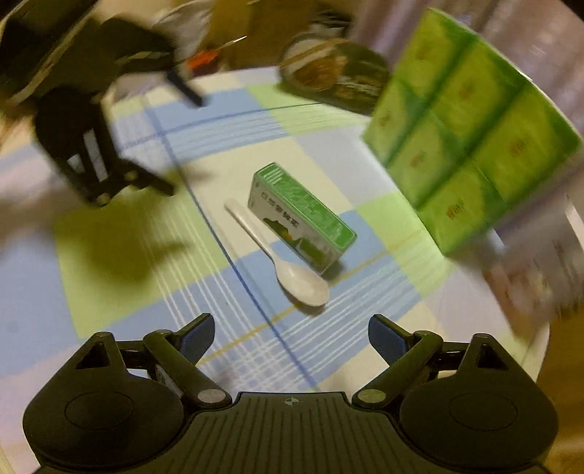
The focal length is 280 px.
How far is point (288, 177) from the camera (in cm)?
24.8
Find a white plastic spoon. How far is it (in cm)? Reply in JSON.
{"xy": [302, 284], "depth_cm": 25.2}
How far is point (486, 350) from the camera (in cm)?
6.9
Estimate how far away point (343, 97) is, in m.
0.424
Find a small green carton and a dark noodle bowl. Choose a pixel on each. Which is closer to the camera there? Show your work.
Small green carton: pixel (299, 215), depth ≈ 24.1 cm
Dark noodle bowl: pixel (336, 73), depth ≈ 38.7 cm
Depths: 24.1 < 38.7
Answer: small green carton
